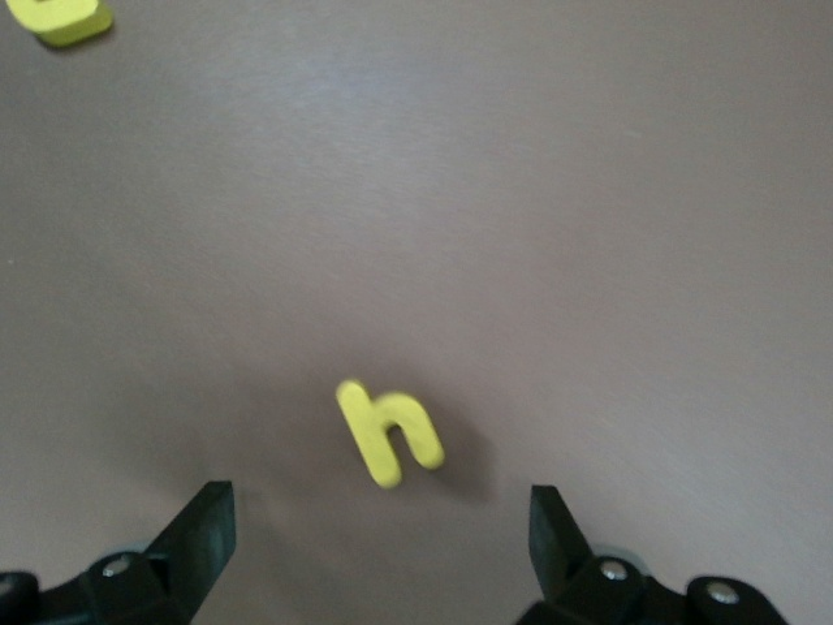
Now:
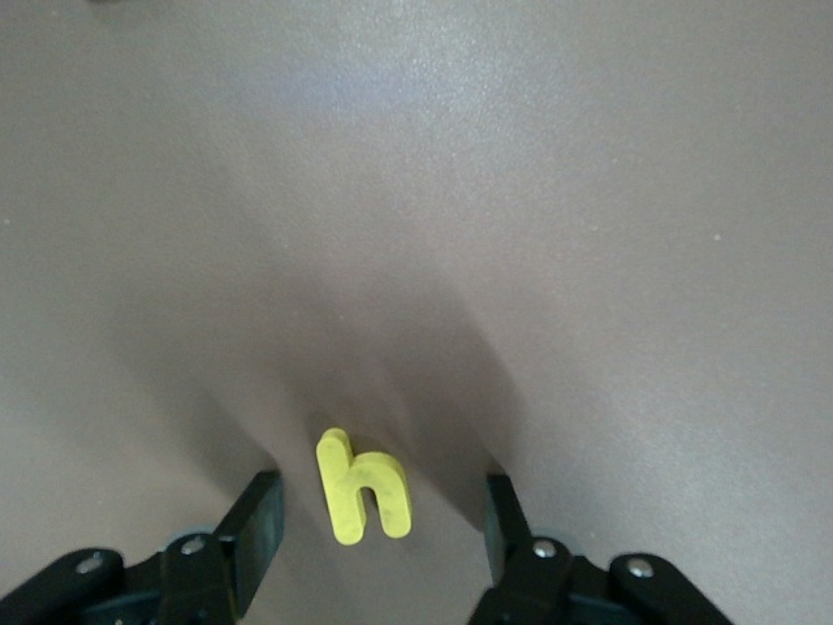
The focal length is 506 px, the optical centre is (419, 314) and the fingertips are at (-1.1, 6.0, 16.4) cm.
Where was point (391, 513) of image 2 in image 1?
[421, 444]
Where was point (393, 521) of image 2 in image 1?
[425, 450]
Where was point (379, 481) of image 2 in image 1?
[404, 416]
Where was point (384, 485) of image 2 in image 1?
[410, 419]
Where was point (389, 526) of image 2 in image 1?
[424, 459]
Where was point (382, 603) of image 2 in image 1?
[433, 547]
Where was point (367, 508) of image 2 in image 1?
[398, 447]
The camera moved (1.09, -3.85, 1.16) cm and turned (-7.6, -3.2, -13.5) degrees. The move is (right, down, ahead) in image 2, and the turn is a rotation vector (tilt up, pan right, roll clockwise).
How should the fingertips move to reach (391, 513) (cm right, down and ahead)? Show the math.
Same point in image 1: (421, 444)
Lens distortion: small
Corrected for the turn = (421, 444) rotated by (7.6, 3.2, 13.5) degrees = (427, 375)
Disparity in y = 375 − 513 = -138 px
Pixels from centre = 375 − 314 = 61 px
Depth = (focal length × move down − pixels from centre × move ahead) / disparity = (506 × (-3.85) − 61 × 1.16) / (-138) = (-1948.1 − 70.76) / (-138) = -2018.86 / (-138) = 14.6 cm
Right of the camera = (x − centre x) × depth / focal length = (391 − 419) × 14.6 / 506 = -0.8 cm
Down from the camera = (y − centre y) × depth / focal length = (513 − 314) × 14.6 / 506 = 5.7 cm
Offset = (right, down, depth) − fingertips = (-0.8, 5.7, 14.6) − (-1.1, 6.0, 16.4) = (0.3, -0.3, -1.8) cm
Is that point where the fingertips would close? yes
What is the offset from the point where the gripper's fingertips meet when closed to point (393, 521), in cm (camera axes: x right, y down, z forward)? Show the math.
Same point in image 1: (425, 450)
Lens distortion: small
Corrected for the turn = (425, 450) rotated by (7.6, 3.2, 13.5) degrees = (429, 382)
Disparity in y = 382 − 521 = -139 px
Pixels from centre = 382 − 314 = 68 px
Depth = (focal length × move down − pixels from centre × move ahead) / disparity = (506 × (-3.85) − 68 × 1.16) / (-139) = (-1948.1 − 78.88) / (-139) = -2026.98 / (-139) = 14.6 cm
Right of the camera = (x − centre x) × depth / focal length = (393 − 419) × 14.6 / 506 = -0.8 cm
Down from the camera = (y − centre y) × depth / focal length = (521 − 314) × 14.6 / 506 = 6.0 cm
Offset = (right, down, depth) − fingertips = (-0.8, 6.0, 14.6) − (-1.1, 6.0, 16.4) = (0.3, 0.0, -1.8) cm
Is that point where the fingertips would close? yes
